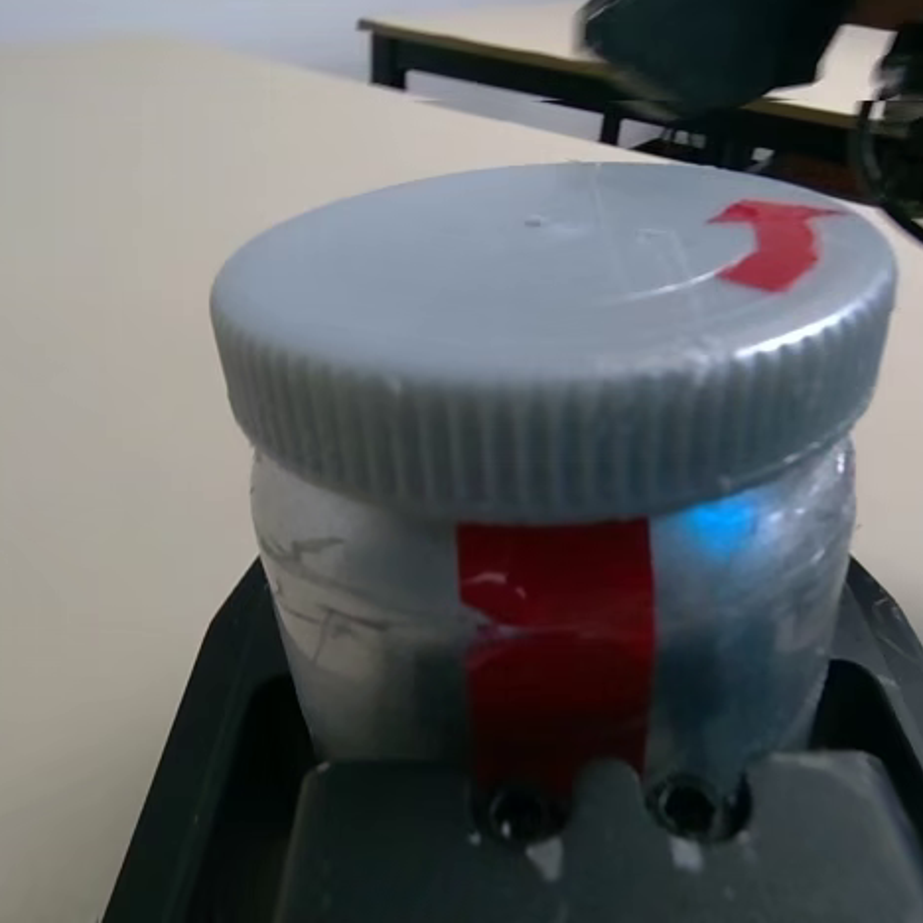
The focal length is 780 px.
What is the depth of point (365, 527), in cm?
6.3
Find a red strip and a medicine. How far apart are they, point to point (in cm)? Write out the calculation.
Red strip: pixel (559, 667), depth ≈ 6.2 cm
Medicine: pixel (549, 401), depth ≈ 5.3 cm
Offset in the image plane ≈ 2.1 cm
Depth offset = 6.2 - 5.3 = 0.9 cm
Straight-line distance = √(offset in the image plane² + depth offset²) = √(2.1² + 0.9²) = 2.3 cm
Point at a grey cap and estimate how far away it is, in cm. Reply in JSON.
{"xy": [553, 342], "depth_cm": 5.5}
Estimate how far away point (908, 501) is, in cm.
30.2
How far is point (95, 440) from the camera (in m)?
0.273
